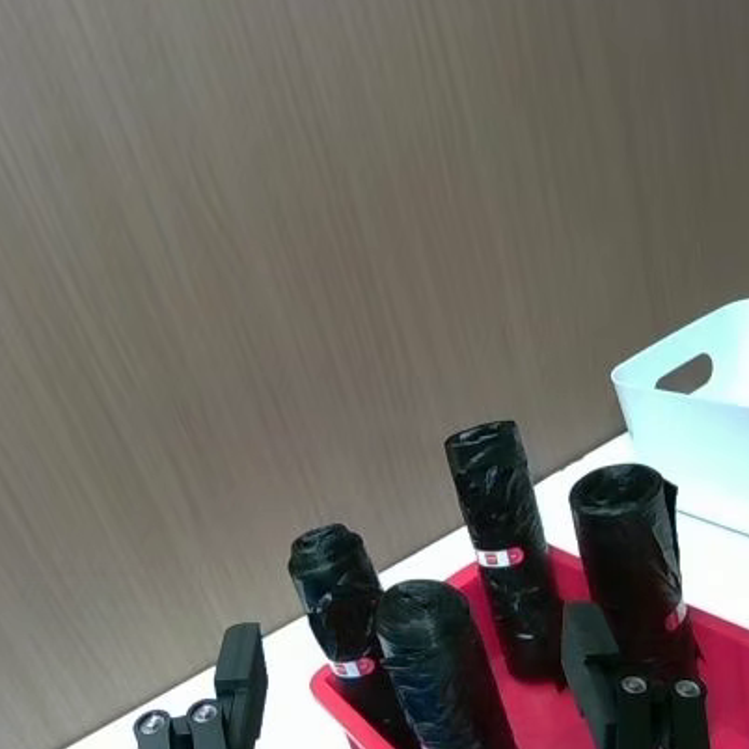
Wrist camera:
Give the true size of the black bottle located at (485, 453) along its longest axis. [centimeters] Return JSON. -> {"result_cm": 15.9}
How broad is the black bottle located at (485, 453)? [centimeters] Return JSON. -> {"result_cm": 4.3}
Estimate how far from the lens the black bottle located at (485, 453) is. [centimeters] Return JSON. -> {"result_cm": 42.6}
